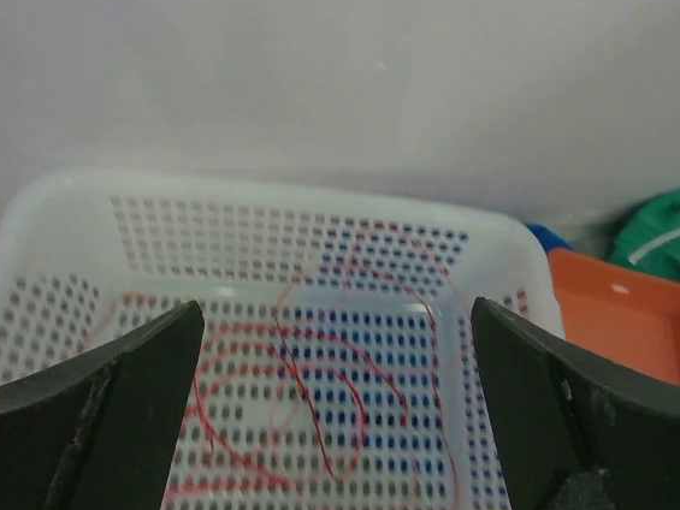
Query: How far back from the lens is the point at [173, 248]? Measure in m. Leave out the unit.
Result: 0.349
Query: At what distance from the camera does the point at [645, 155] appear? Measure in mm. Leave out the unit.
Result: 416
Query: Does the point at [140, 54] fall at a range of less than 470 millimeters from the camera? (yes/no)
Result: Yes.
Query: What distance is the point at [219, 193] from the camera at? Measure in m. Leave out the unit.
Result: 0.307
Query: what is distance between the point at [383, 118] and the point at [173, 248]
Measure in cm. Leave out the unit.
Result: 17.8
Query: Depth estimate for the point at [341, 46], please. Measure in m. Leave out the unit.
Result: 0.250
